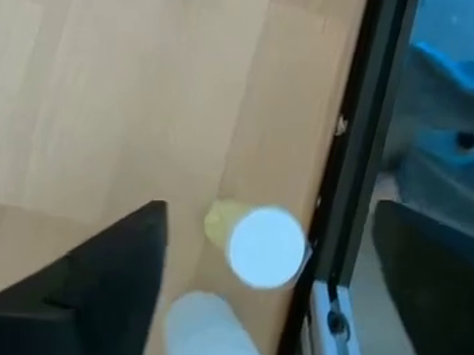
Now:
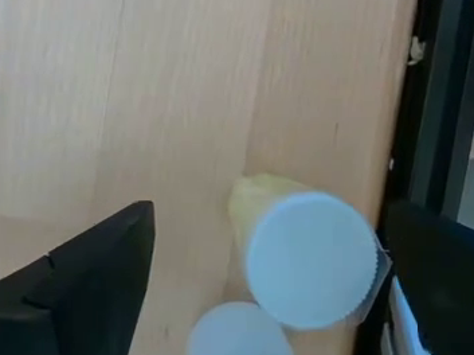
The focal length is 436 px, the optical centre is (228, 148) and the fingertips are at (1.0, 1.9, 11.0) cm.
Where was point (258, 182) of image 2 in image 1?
[228, 203]
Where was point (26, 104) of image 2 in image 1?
[66, 129]
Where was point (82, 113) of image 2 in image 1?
[106, 140]
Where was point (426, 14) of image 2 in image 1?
[349, 100]
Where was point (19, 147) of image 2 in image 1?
[56, 161]
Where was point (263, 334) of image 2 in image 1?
[220, 318]
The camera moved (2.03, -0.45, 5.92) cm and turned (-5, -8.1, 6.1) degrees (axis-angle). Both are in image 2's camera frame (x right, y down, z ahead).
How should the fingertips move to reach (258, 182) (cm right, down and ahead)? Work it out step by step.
Match in image 1: (228, 203)
Lens distortion: small
Without the rotation = (228, 203) rotated by (5, 8.1, -6.1) degrees = (294, 161)
Shift in x = 294 − 258 = 36 px
Pixels from centre = 294 − 228 = 66 px
Depth = (focal length × move right − pixels from centre × move ahead) / shift = (436 × 2.03 − 66 × 5.92) / 36 = (885.08 − 390.72) / 36 = 494.36 / 36 = 13.7 cm
Right of the camera = (x − centre x) × depth / focal length = (258 − 228) × 13.7 / 436 = 0.9 cm
Down from the camera = (y − centre y) × depth / focal length = (182 − 148) × 13.7 / 436 = 1.1 cm
From the fingertips = (right, down, depth) − fingertips = (0.9, 1.1, 13.7) − (1.0, 1.9, 11.0) = (-0.1, -0.8, 2.7) cm
Between the fingers? no
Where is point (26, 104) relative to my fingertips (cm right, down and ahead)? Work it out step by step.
Match in image 1: (66, 129)
Lens distortion: small
Without the rotation = (66, 129) rotated by (5, 8.1, -6.1) degrees = (129, 106)
Shift in x = 129 − 26 = 103 px
Pixels from centre = 129 − 228 = -99 px
Depth = (focal length × move right − pixels from centre × move ahead) / shift = (436 × 2.03 − (-99) × 5.92) / 103 = (885.08 − (-586.08)) / 103 = 1471.16 / 103 = 14.3 cm
Right of the camera = (x − centre x) × depth / focal length = (26 − 228) × 14.3 / 436 = -6.6 cm
Down from the camera = (y − centre y) × depth / focal length = (104 − 148) × 14.3 / 436 = -1.4 cm
From the fingertips = (right, down, depth) − fingertips = (-6.6, -1.4, 14.3) − (1.0, 1.9, 11.0) = (-7.6, -3.3, 3.3) cm
Between the fingers? no
